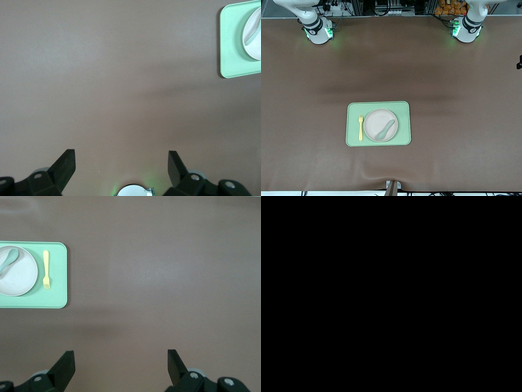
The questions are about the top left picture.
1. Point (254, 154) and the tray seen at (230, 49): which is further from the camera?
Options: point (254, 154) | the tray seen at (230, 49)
point (254, 154)
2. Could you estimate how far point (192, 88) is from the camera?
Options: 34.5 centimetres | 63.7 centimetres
63.7 centimetres
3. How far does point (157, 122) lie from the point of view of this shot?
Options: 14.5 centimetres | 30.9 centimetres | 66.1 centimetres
66.1 centimetres
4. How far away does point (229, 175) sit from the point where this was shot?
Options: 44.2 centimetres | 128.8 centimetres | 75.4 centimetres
75.4 centimetres
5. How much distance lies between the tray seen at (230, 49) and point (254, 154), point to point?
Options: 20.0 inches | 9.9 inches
20.0 inches
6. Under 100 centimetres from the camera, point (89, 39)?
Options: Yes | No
Yes
